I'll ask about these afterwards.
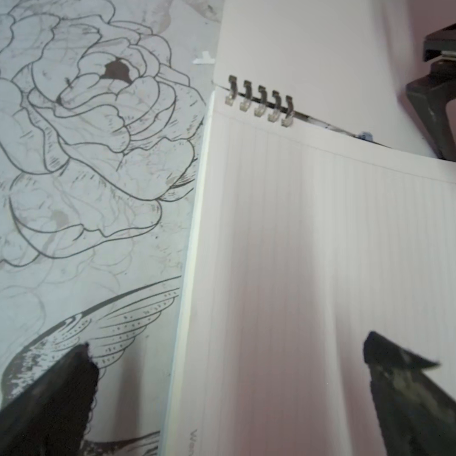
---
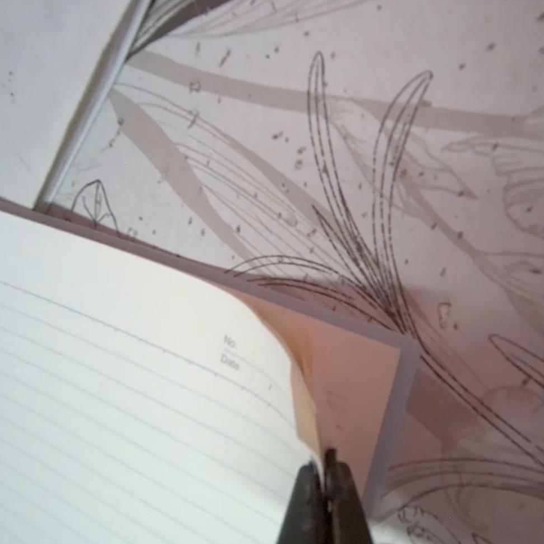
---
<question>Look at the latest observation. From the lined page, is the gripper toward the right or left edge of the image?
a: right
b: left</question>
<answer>a: right</answer>
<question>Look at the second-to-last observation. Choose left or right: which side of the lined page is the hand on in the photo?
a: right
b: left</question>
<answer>b: left</answer>
